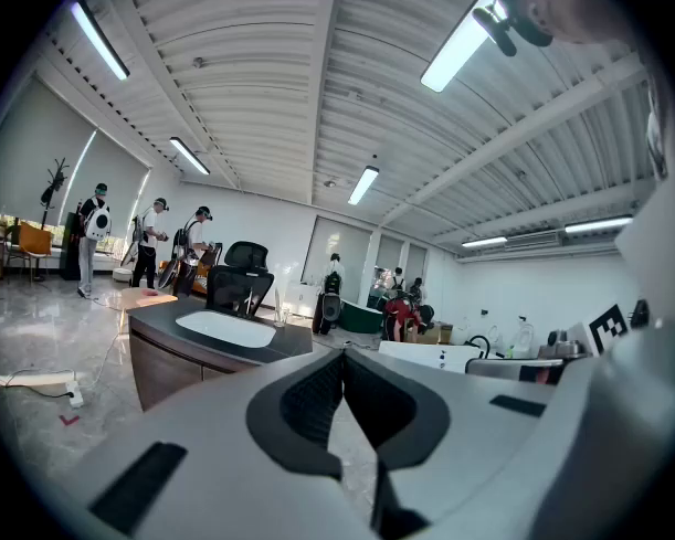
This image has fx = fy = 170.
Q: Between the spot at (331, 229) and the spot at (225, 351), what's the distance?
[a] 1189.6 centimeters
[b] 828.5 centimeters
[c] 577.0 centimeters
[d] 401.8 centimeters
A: [d] 401.8 centimeters
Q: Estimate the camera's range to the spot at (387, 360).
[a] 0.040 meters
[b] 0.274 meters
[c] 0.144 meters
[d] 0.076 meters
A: [d] 0.076 meters
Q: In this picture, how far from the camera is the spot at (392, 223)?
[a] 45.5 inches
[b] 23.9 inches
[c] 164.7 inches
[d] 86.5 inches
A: [c] 164.7 inches
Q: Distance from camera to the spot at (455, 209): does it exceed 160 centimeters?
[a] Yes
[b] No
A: [a] Yes
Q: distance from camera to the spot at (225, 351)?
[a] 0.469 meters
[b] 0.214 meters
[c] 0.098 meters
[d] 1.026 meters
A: [a] 0.469 meters
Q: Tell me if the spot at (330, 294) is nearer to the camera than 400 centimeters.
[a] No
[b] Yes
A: [b] Yes
